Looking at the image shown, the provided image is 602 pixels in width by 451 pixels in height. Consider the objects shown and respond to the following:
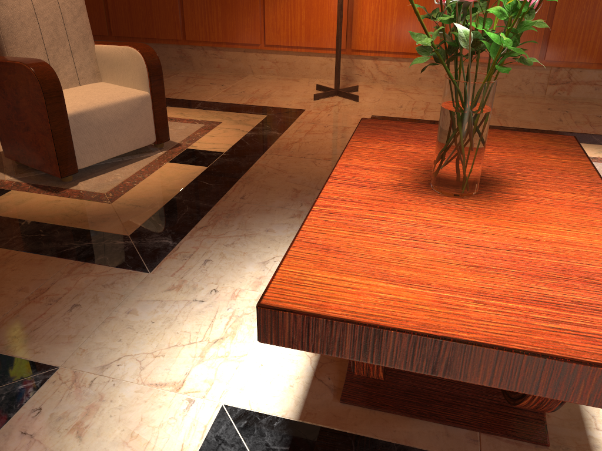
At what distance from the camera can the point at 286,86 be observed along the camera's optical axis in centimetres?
460

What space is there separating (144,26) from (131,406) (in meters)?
4.43

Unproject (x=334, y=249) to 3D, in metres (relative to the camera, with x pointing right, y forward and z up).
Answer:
(0.07, 1.07, -0.09)

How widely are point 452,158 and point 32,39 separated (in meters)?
2.42

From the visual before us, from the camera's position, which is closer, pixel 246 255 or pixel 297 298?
pixel 297 298

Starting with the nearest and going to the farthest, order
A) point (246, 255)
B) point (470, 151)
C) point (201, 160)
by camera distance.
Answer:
point (470, 151)
point (246, 255)
point (201, 160)

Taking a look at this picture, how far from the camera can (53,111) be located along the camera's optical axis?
8.10ft

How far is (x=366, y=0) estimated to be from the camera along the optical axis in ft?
14.5

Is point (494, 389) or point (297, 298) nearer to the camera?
point (297, 298)

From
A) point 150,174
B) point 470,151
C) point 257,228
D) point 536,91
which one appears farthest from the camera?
point 536,91

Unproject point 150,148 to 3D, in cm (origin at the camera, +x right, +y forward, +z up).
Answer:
(-90, 313, 34)

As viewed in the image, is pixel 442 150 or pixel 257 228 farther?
pixel 257 228

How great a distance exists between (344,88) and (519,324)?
144 inches

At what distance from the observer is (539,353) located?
2.61 feet

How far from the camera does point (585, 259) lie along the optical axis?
3.42 ft

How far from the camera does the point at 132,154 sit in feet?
9.95

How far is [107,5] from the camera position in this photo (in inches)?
199

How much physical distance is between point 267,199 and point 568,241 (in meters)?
1.58

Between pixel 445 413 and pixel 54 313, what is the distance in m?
1.25

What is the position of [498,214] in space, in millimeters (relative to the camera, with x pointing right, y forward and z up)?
(462, 1216, -23)

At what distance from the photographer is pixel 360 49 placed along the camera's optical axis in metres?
4.59

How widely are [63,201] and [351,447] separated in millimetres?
1841

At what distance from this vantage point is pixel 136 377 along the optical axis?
1462 millimetres
